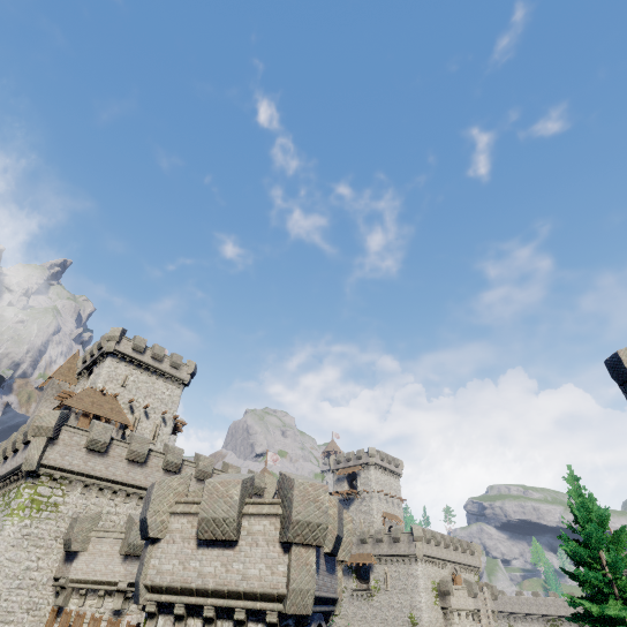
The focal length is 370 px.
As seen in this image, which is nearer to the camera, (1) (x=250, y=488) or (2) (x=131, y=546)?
(1) (x=250, y=488)

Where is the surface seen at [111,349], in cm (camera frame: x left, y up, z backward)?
(2335, -445, -4128)

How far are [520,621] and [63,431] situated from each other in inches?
3366

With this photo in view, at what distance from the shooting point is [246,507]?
12.1 m

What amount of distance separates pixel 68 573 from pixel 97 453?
24.1ft

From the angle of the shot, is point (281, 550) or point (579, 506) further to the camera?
point (579, 506)

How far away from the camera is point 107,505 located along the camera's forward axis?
2460cm

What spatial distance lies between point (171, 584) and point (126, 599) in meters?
13.4

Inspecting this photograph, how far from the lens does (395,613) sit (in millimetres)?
49485

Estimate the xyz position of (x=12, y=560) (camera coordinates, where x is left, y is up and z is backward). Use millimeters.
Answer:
(17502, -14441, -19889)

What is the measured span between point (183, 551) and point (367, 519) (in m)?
62.8

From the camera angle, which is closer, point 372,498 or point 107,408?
point 107,408

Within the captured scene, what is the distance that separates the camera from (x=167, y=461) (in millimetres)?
28196

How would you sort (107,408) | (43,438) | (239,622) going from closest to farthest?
(239,622) → (43,438) → (107,408)

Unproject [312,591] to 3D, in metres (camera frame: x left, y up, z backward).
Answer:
(0.04, -8.37, -10.55)

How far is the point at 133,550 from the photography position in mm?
20503

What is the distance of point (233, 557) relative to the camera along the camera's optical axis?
36.7 feet

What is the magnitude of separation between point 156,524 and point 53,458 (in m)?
16.4

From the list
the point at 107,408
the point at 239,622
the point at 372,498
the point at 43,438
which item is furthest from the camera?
the point at 372,498

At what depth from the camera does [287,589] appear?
33.8ft

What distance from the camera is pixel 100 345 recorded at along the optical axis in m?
43.0

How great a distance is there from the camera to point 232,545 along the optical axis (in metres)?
11.4

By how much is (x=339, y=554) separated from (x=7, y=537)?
20.0 metres
